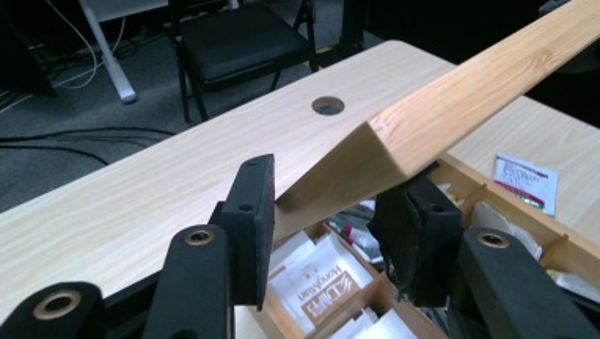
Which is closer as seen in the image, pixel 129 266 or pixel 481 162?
pixel 129 266

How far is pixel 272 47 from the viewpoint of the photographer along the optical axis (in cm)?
107.9

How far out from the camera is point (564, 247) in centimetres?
27.1

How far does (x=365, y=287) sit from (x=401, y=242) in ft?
0.577

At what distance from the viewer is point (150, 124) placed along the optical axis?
4.937ft

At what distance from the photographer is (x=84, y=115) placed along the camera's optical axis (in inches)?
61.37

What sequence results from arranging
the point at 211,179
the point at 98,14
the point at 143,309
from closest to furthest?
the point at 143,309, the point at 211,179, the point at 98,14

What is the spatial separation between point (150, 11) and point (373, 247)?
227.1 cm

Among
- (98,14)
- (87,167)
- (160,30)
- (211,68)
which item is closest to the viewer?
(211,68)

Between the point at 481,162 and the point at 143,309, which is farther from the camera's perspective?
the point at 481,162

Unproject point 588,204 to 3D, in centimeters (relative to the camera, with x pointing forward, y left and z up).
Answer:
(38.1, -32.3, -4.0)

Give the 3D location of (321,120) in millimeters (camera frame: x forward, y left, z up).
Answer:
(496, -31, 72)

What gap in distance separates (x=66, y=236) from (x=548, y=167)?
57.0 centimetres

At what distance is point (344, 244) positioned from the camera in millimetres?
267

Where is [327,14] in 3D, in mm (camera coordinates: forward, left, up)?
(2219, -180, 1015)

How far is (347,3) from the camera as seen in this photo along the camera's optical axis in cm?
154.2

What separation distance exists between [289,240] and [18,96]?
200.7 centimetres

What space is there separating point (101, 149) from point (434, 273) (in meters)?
1.576

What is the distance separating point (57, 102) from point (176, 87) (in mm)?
574

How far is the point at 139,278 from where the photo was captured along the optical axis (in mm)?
329

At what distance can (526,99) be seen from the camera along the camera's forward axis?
515 mm

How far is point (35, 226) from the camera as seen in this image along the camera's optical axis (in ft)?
1.227

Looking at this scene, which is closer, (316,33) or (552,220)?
(552,220)
